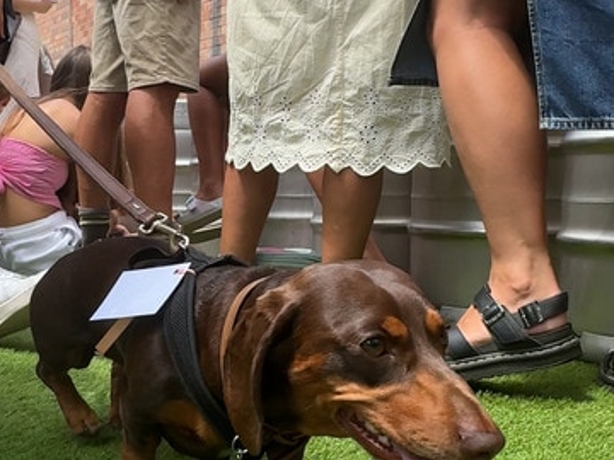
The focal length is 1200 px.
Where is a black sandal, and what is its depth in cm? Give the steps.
Location: (514, 339)
Opposite edges: (447, 351), (572, 327)
Size in pixels = √((572 - 447)² + (351 - 327)²) = 127 px
Physical size ≈ 19.8 cm
Distance = focal length × physical size / size in pixels = 1200 × 19.8 / 127 = 187.1 cm
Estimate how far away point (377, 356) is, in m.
1.31
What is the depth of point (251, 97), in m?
2.16
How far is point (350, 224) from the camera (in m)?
2.10
